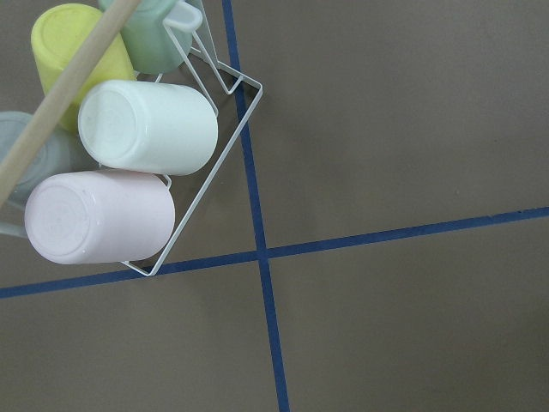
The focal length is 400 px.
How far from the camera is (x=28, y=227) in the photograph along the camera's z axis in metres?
0.255

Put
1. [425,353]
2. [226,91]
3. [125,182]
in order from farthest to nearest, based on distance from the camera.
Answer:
1. [226,91]
2. [425,353]
3. [125,182]

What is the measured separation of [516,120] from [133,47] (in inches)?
15.08

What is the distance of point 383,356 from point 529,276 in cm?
16.7

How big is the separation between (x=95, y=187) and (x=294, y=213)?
0.205 metres

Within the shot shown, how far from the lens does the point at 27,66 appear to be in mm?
435

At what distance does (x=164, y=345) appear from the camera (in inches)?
15.27

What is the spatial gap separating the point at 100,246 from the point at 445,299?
1.042 feet

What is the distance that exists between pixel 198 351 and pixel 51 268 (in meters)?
0.170

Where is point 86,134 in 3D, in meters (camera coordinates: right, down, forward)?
(-0.127, -0.050, 0.268)

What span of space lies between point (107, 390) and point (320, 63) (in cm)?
39.5

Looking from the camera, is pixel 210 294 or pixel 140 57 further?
pixel 210 294

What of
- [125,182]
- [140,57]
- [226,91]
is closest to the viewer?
[125,182]

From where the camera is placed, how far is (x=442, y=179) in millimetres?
411

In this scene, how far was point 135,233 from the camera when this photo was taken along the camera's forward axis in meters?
0.276

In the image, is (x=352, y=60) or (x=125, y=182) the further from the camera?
(x=352, y=60)

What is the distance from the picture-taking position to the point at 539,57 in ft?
1.413

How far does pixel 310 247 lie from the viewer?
1.317 feet

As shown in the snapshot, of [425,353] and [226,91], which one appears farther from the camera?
[226,91]

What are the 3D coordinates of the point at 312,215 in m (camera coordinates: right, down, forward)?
(0.038, 0.007, 0.406)

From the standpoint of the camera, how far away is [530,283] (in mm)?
394

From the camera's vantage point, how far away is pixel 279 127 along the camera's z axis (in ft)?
1.381

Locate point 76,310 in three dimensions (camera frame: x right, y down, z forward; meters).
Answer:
(-0.196, 0.101, 0.394)
